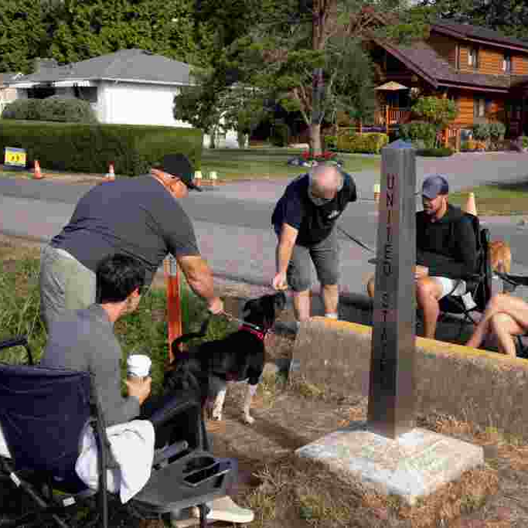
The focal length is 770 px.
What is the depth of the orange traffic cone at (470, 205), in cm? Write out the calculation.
Edge pixels: (471, 191), (474, 215)
True size ~ 23.2 cm
Apparent size = sqrt((474 - 471)**2 + (215 - 191)**2) = 24 px
Distance from the camera = focal length * true size / apparent size = 770 * 23.2 / 24 = 744.3 cm
